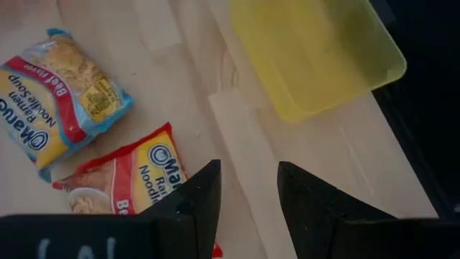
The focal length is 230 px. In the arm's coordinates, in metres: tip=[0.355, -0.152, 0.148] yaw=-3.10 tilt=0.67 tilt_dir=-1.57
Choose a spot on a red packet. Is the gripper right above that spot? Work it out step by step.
Red packet: at (133, 176)
Going straight down, the gripper lands at: (237, 192)
Error right in the picture ≈ -0.099 m
Error up in the picture ≈ 0.012 m
Picture right, in the arm's axes = (cos(yaw), sin(yaw)) = (cos(-3.10), sin(-3.10)) = (-0.999, -0.042)
Picture up, in the arm's axes = (-sin(yaw), cos(yaw)) = (0.042, -0.999)
Move = error right * picture right + error up * picture up = -0.099 * (-0.999, -0.042) + 0.012 * (0.042, -0.999) = (0.099, -0.008) m
Target = tip + move = (0.355, -0.152) + (0.099, -0.008) = (0.454, -0.160) m
Length of the move = sqrt(0.099^2 + (-0.008)^2) = 0.099 m
Lined up (within 0.02 m)? 0.099 >= 0.02, so no
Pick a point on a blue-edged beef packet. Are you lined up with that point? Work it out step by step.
Blue-edged beef packet: at (62, 93)
Going straight down, the gripper lands at: (237, 192)
Error right in the picture ≈ -0.179 m
Error up in the picture ≈ 0.095 m
Picture right, in the arm's axes = (cos(yaw), sin(yaw)) = (cos(-3.10), sin(-3.10)) = (-0.999, -0.042)
Picture up, in the arm's axes = (-sin(yaw), cos(yaw)) = (0.042, -0.999)
Move = error right * picture right + error up * picture up = -0.179 * (-0.999, -0.042) + 0.095 * (0.042, -0.999) = (0.183, -0.087) m
Target = tip + move = (0.355, -0.152) + (0.183, -0.087) = (0.538, -0.239) m
Length of the move = sqrt(0.183^2 + (-0.087)^2) = 0.203 m
Lined up (within 0.02 m)? 0.203 >= 0.02, so no
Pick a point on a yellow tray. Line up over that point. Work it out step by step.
Yellow tray: at (312, 53)
Going straight down, the gripper lands at: (237, 192)
Error right in the picture ≈ 0.098 m
Error up in the picture ≈ 0.173 m
Picture right, in the arm's axes = (cos(yaw), sin(yaw)) = (cos(-3.10), sin(-3.10)) = (-0.999, -0.042)
Picture up, in the arm's axes = (-sin(yaw), cos(yaw)) = (0.042, -0.999)
Move = error right * picture right + error up * picture up = 0.098 * (-0.999, -0.042) + 0.173 * (0.042, -0.999) = (-0.091, -0.177) m
Target = tip + move = (0.355, -0.152) + (-0.091, -0.177) = (0.264, -0.329) m
Length of the move = sqrt((-0.091)^2 + (-0.177)^2) = 0.199 m
Lined up before moving (within 0.02 m)? 0.199 >= 0.02, so no
